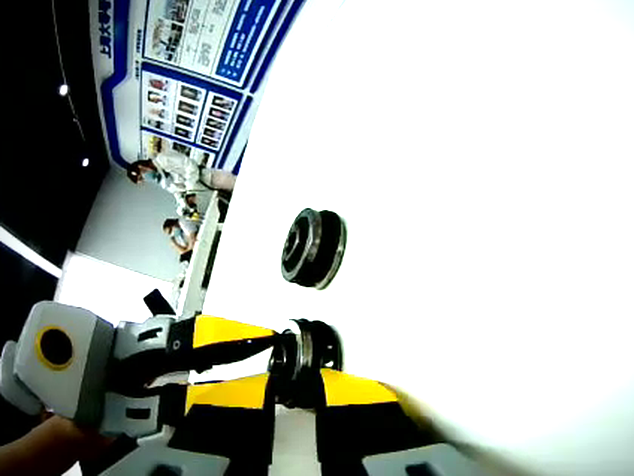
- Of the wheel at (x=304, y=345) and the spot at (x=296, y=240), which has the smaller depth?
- The wheel at (x=304, y=345)
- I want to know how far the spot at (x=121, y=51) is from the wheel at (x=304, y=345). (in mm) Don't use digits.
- Three thousand one hundred fifty-three millimetres
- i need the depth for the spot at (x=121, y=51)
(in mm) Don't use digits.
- Two thousand one hundred three millimetres
